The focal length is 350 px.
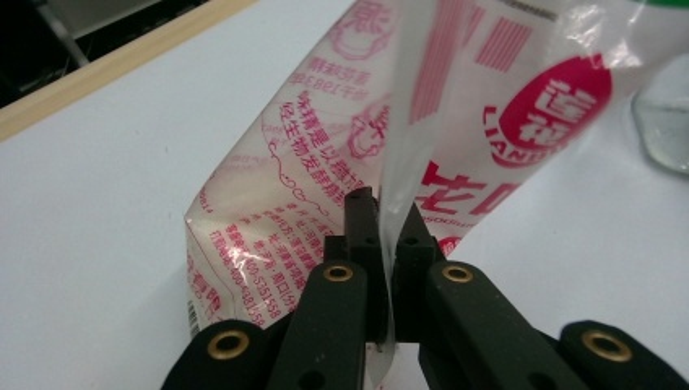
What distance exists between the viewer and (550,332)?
0.488 feet

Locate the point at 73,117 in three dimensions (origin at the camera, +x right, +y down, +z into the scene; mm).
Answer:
(-208, -59, 268)

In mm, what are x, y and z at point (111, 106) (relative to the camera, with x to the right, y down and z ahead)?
(-182, -69, 274)

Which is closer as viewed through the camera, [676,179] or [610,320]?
[610,320]

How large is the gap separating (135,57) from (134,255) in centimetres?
25.3

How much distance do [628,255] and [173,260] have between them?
8.88 inches

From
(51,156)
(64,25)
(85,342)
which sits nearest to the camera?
(85,342)

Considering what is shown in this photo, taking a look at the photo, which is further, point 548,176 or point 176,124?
point 176,124

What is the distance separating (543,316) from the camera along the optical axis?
0.502 ft

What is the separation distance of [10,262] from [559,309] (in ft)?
0.920

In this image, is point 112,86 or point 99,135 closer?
point 99,135

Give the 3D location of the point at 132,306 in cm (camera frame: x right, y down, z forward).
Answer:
(-10.3, 5.4, 17.0)

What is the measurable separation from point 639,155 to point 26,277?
346 millimetres

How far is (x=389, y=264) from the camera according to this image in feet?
0.271

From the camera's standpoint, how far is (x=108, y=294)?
17.4cm

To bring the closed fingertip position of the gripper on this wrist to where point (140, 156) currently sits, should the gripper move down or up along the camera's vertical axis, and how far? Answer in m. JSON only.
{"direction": "up", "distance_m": 0.033}

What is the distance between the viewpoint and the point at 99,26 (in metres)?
1.399

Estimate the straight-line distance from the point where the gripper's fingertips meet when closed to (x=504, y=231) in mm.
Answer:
98

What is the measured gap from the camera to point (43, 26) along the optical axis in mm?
1269

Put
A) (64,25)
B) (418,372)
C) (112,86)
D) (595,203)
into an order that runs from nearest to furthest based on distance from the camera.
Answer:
(418,372) < (595,203) < (112,86) < (64,25)

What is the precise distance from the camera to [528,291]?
0.160m

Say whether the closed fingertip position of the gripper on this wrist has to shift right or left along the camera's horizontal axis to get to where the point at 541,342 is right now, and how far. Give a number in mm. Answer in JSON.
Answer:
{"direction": "right", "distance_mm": 21}

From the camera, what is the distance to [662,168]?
19.6 cm

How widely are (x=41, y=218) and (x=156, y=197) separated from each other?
2.70 inches

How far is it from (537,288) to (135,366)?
0.182 meters

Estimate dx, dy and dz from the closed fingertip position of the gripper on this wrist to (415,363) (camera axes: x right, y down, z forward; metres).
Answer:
(0.019, 0.061, 0.030)

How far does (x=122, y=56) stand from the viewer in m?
0.353
